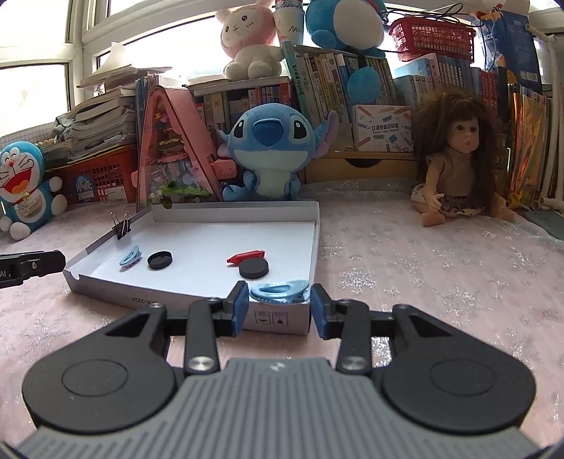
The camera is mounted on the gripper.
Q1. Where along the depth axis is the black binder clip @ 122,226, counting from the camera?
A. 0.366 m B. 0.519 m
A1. A. 0.366 m

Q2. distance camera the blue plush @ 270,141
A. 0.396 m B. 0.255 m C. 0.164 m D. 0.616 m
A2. A. 0.396 m

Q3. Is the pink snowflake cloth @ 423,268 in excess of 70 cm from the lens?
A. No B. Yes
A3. A. No

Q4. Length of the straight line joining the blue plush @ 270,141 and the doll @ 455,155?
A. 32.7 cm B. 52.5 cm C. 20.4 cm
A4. A. 32.7 cm

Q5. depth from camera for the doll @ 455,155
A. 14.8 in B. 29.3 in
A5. A. 14.8 in

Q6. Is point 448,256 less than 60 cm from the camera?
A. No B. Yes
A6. B. Yes

